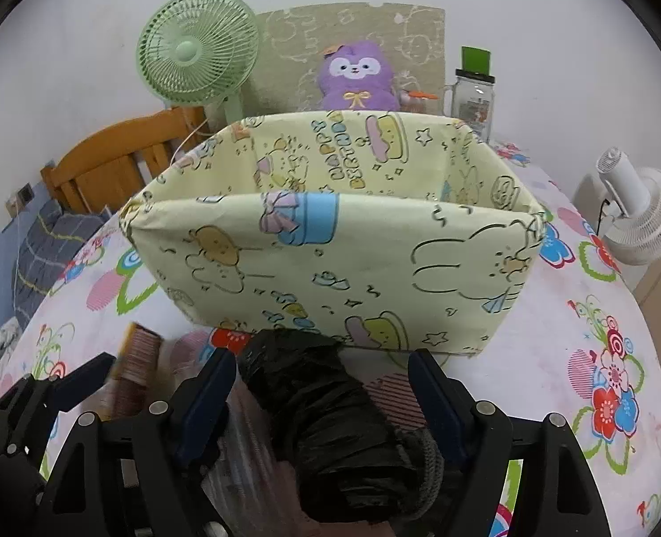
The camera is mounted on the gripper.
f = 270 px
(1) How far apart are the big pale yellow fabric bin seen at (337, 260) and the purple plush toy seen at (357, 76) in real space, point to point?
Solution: Approximately 43.9 centimeters
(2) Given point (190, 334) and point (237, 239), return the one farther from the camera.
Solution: Point (190, 334)
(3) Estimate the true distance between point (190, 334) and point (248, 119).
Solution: Approximately 18.4 centimeters
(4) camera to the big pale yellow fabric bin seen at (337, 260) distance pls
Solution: Approximately 10.4 centimeters
